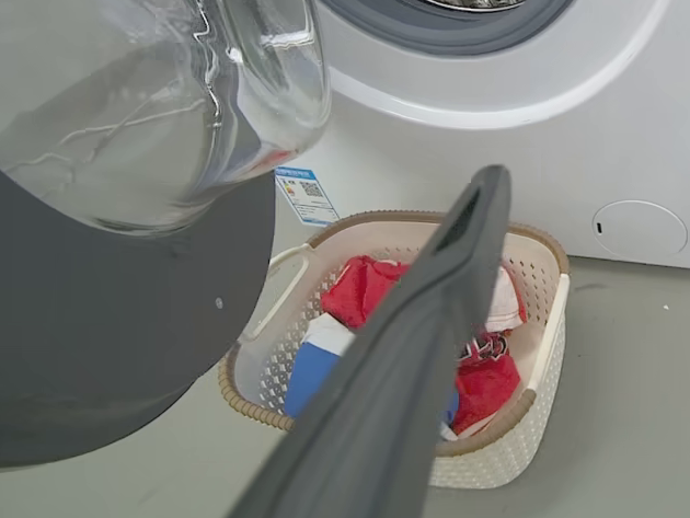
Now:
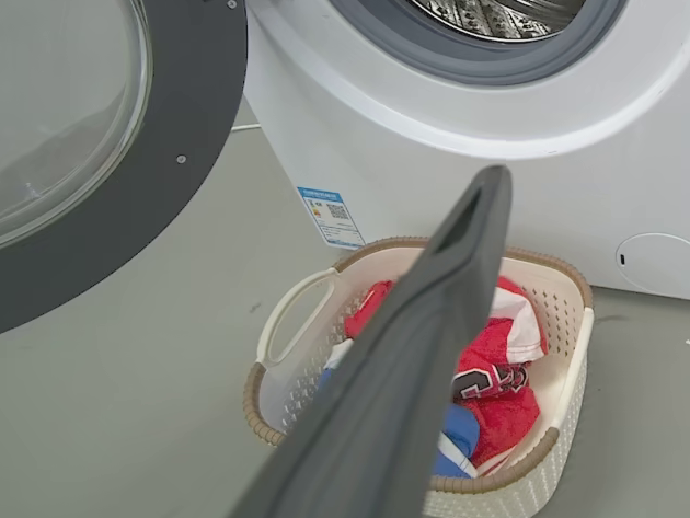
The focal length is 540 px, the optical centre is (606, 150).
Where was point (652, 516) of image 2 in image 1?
[631, 474]
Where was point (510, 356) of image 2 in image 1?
[489, 325]
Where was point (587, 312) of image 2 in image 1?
[563, 278]
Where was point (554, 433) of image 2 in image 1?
[531, 394]
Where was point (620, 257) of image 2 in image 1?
[597, 226]
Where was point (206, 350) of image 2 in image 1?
hidden
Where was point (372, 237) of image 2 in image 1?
[346, 212]
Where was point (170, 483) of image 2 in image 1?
[150, 462]
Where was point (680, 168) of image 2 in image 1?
[652, 133]
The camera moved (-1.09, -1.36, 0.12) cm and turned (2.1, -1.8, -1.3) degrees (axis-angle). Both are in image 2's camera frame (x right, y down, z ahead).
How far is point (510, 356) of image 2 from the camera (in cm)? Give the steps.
Same point in image 1: (489, 325)
Lens distortion: small
With the camera's turn undone = (489, 325) rotated by (-2.1, 1.8, 1.3) degrees = (501, 343)
Parallax in y = 343 - 356 = -13 px
Pixels from centre = 343 - 150 = 193 px
Depth = (focal length × move down - pixels from centre × move ahead) / parallax = (540 × (-1.36) - 193 × 0.12) / (-13) = (-734.4 - 23.16) / (-13) = -757.56 / (-13) = 58.3 cm
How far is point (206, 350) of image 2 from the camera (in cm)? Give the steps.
Same point in image 1: hidden, so can't triangulate
Depth by eye ≈ 69.7 cm
